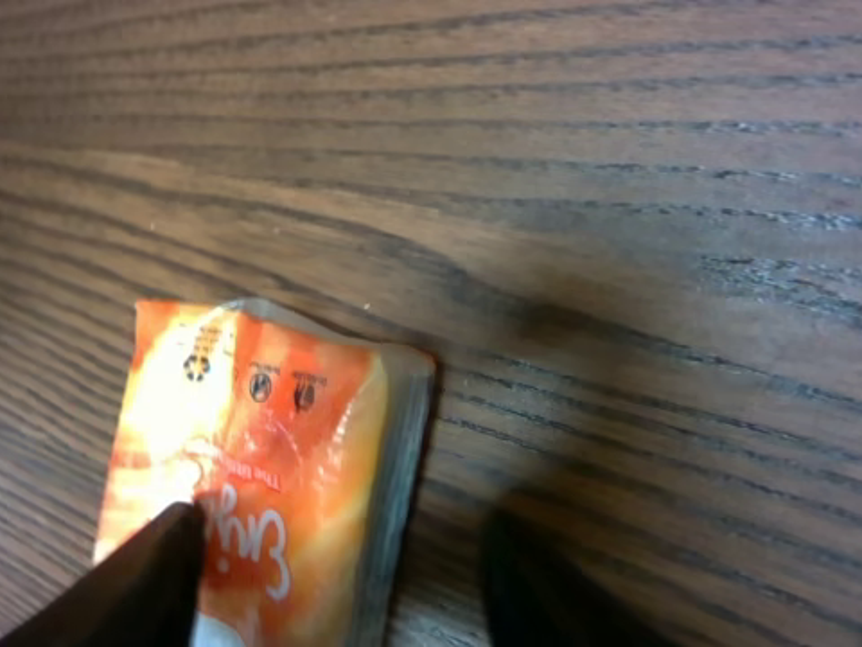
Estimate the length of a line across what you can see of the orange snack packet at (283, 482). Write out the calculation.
True span ≈ 5.2 cm
Endpoints: (114, 451), (407, 505)
Apparent span = √((407 - 114)² + (505 - 451)²) = 298 px
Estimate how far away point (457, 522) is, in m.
0.10
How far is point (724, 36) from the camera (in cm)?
9.2
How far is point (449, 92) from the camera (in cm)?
11.0
